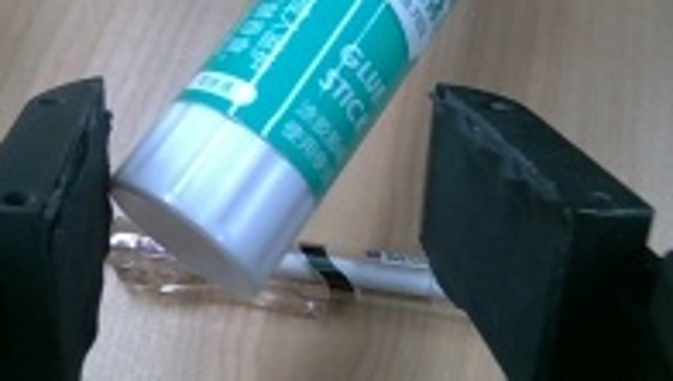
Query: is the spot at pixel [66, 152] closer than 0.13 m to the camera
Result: yes
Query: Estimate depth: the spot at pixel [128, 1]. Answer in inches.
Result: 8.0 in
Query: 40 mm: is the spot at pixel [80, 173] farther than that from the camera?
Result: yes
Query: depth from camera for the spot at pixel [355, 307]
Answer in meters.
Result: 0.170 m
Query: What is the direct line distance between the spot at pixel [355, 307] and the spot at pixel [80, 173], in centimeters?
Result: 10.3 cm
